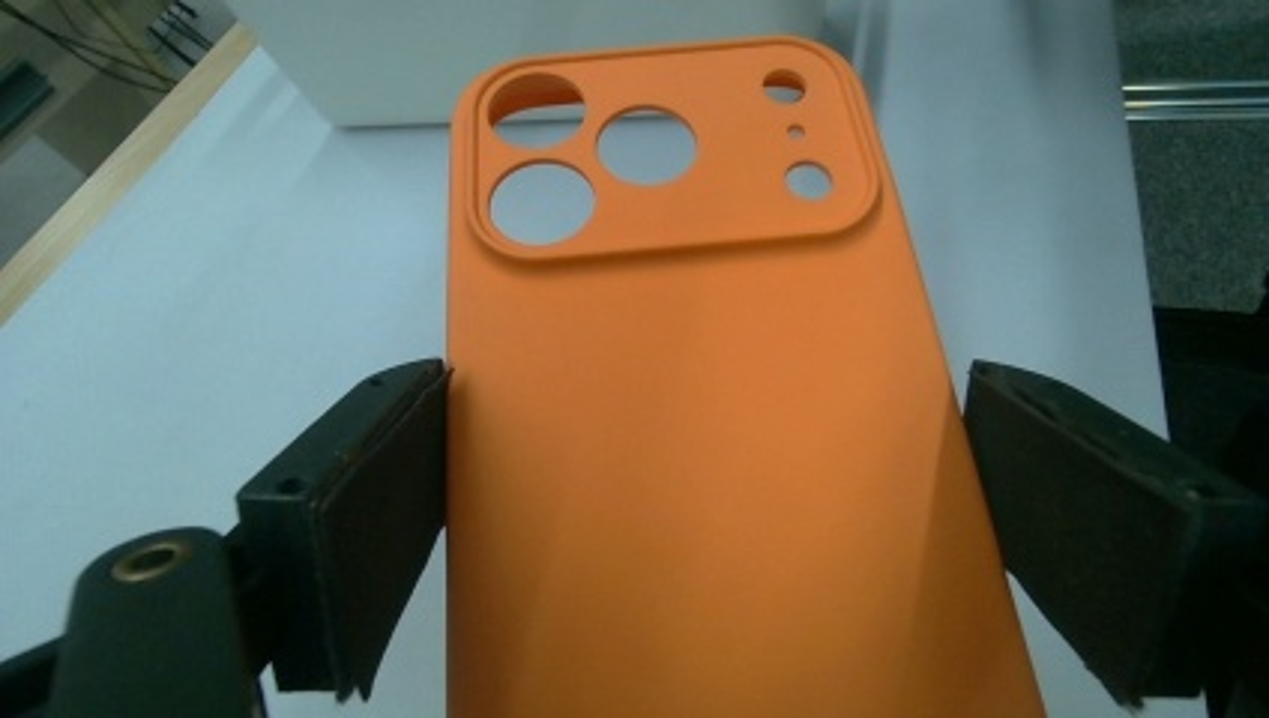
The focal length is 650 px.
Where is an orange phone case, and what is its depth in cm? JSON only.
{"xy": [725, 557], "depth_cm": 8.0}
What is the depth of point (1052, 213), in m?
0.220
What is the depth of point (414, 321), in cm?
26.8
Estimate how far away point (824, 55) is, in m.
0.106
